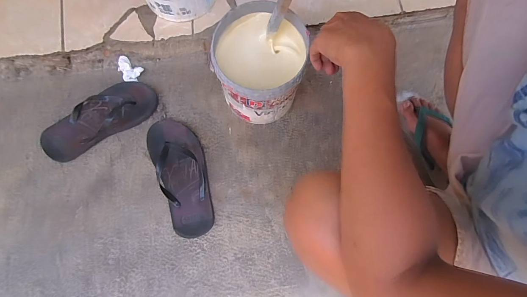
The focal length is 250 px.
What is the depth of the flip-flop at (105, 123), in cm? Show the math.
Edge pixels: (42, 148), (154, 89)
True span ≈ 29.1 cm
Apparent span = sqrt((154 - 42)^2 + (148 - 89)^2) = 127 px
Distance = focal length * true span / apparent span = 250 * 29.1 / 127 = 57.3 cm
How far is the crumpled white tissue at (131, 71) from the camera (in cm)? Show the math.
Edge pixels: (117, 60), (140, 75)
True span ≈ 6.7 cm
Apparent span = sqrt((140 - 117)^2 + (75 - 60)^2) = 27 px
Distance = focal length * true span / apparent span = 250 * 6.7 / 27 = 62.0 cm
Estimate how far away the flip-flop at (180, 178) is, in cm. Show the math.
Edge pixels: (164, 118), (202, 235)
True span ≈ 27.4 cm
Apparent span = sqrt((202 - 164)^2 + (235 - 118)^2) = 123 px
Distance = focal length * true span / apparent span = 250 * 27.4 / 123 = 55.7 cm
